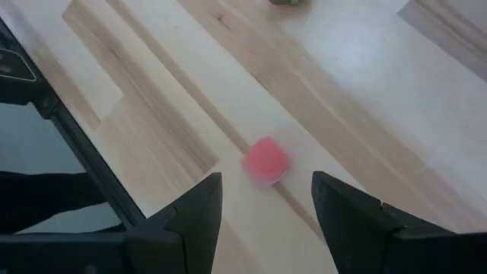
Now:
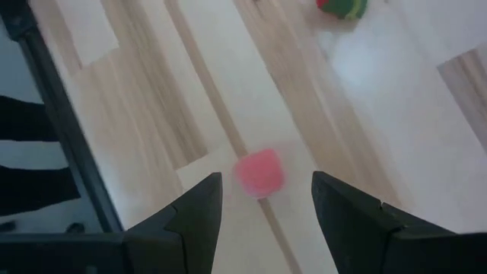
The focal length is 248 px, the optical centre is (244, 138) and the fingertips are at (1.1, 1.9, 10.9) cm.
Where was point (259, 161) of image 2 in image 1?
[261, 150]
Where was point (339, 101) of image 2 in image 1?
[321, 77]
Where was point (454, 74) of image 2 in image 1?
[417, 14]
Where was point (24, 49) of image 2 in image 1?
[56, 123]
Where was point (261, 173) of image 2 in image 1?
[266, 159]
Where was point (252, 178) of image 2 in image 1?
[258, 166]
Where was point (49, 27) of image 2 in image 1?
[69, 98]
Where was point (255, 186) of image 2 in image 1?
[263, 172]
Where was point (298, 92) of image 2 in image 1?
[280, 81]
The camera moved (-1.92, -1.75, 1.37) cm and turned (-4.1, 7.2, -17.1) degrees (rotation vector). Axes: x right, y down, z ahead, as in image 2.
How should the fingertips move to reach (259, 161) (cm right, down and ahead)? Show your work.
Match in image 1: (261, 150)
Lens distortion: small
Without the rotation = (261, 150) rotated by (4.1, -7.2, 17.1) degrees = (229, 132)
Shift in x = 229 - 259 = -30 px
Pixels from centre = 229 - 244 = -15 px
Depth = (focal length × move right - pixels from centre × move ahead) / shift = (248 × (-1.92) - (-15) × 1.37) / (-30) = (-476.16 - (-20.55)) / (-30) = -455.61 / (-30) = 15.2 cm
Right of the camera = (x - centre x) × depth / focal length = (259 - 244) × 15.2 / 248 = 0.9 cm
Down from the camera = (y - centre y) × depth / focal length = (161 - 138) × 15.2 / 248 = 1.4 cm
Offset = (right, down, depth) - fingertips = (0.9, 1.4, 15.2) - (1.1, 1.9, 10.9) = (-0.2, -0.5, 4.3) cm
Would closing now pinch that exact spot? no
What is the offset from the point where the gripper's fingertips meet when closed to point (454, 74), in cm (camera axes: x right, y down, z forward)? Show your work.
Match in image 1: (417, 14)
Lens distortion: small
Without the rotation = (417, 14) rotated by (4.1, -7.2, 17.1) degrees = (408, 53)
Shift in x = 408 - 454 = -46 px
Pixels from centre = 408 - 244 = 164 px
Depth = (focal length × move right - pixels from centre × move ahead) / shift = (248 × (-1.92) - 164 × 1.37) / (-46) = (-476.16 - 224.68) / (-46) = -700.84 / (-46) = 15.2 cm
Right of the camera ≈ 13.1 cm
Down from the camera ≈ -4.0 cm
Offset = (right, down, depth) - fingertips = (13.1, -4.0, 15.2) - (1.1, 1.9, 10.9) = (12.0, -5.9, 4.3) cm
Would closing now pinch that exact spot? no
